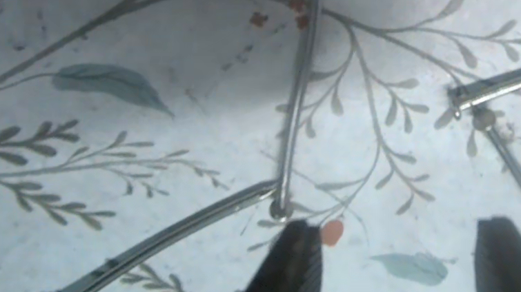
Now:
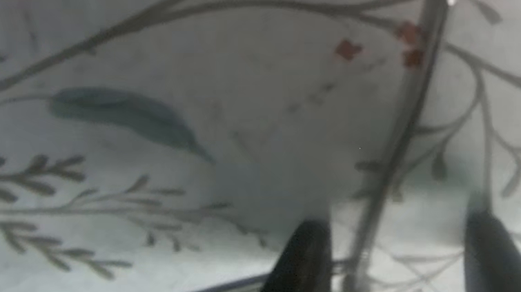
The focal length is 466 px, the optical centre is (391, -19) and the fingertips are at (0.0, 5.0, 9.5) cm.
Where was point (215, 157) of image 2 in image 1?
[174, 111]
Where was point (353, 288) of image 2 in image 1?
[279, 208]
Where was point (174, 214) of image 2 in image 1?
[146, 163]
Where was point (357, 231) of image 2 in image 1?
[278, 161]
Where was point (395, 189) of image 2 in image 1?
[307, 125]
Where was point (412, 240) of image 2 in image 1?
[327, 169]
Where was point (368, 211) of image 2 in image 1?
[285, 142]
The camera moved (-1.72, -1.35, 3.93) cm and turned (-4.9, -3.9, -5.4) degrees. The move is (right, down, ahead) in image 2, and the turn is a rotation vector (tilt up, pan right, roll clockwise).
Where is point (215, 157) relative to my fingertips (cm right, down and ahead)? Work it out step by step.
In image 1: (174, 111)
Lens distortion: small
Corrected for the turn = (174, 111) rotated by (4.9, 3.9, 5.4) degrees = (206, 47)
Parallax in y = 47 − 157 = -110 px
Pixels from centre = 47 − (-19) = 66 px
Depth = (focal length × move down − pixels from centre × move ahead) ÷ parallax = (466 × (-1.35) − 66 × 3.93) ÷ (-110) = (-629.1 − 259.38) ÷ (-110) = -888.48 ÷ (-110) = 8.1 cm
Right of the camera ≈ -3.1 cm
Down from the camera ≈ 2.9 cm
From the fingertips = (right, down, depth) − fingertips = (-3.1, 2.9, 8.1) − (0.0, 5.0, 9.5) = (-3.1, -2.1, -1.4) cm
Would closing now pinch that exact spot? no
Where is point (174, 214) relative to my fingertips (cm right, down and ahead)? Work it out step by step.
In image 1: (146, 163)
Lens distortion: small
Corrected for the turn = (146, 163) rotated by (4.9, 3.9, 5.4) degrees = (178, 93)
Parallax in y = 93 − 214 = -121 px
Pixels from centre = 93 − (-19) = 112 px
Depth = (focal length × move down − pixels from centre × move ahead) ÷ parallax = (466 × (-1.35) − 112 × 3.93) ÷ (-121) = (-629.1 − 440.16) ÷ (-121) = -1069.26 ÷ (-121) = 8.8 cm
Right of the camera ≈ -4.1 cm
Down from the camera ≈ 4.2 cm
From the fingertips = (right, down, depth) − fingertips = (-4.1, 4.2, 8.8) − (0.0, 5.0, 9.5) = (-4.1, -0.8, -0.7) cm
Would closing now pinch that exact spot? maybe
